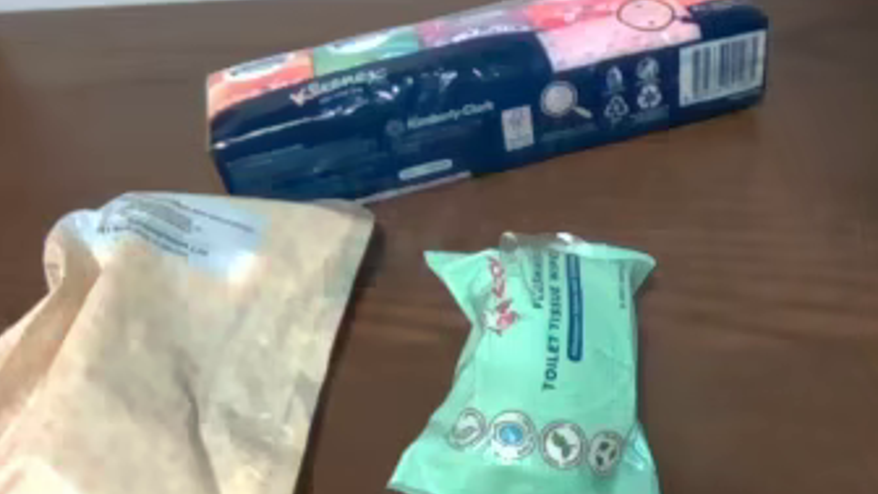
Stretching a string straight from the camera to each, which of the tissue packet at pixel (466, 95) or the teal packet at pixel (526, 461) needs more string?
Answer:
the tissue packet
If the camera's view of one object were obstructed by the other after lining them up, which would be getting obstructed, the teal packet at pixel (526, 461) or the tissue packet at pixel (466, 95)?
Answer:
the tissue packet
